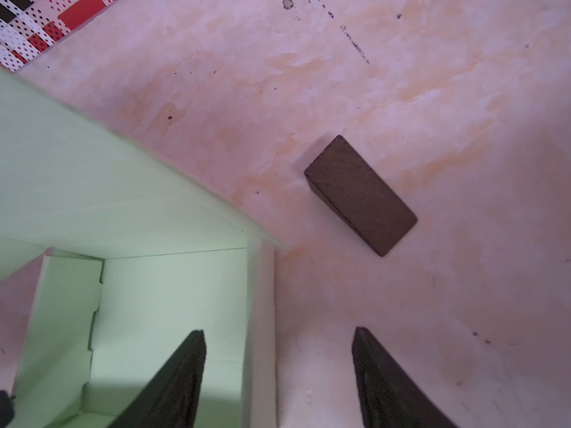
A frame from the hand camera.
Operator: Estimate the distance from the camera to the dark brown block seen at (360, 194). Give it in centimetres. Round it. Answer in JSON.
Robot: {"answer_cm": 14}
Operator: Who's farther from the camera here, the spot at (395, 320) or the spot at (309, 251)? Answer in JSON.
Robot: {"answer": "spot at (309, 251)"}
Operator: What's the camera depth reading for the spot at (88, 245)? Give it in centimetres. Round it. Answer in JSON.
Robot: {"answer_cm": 15}
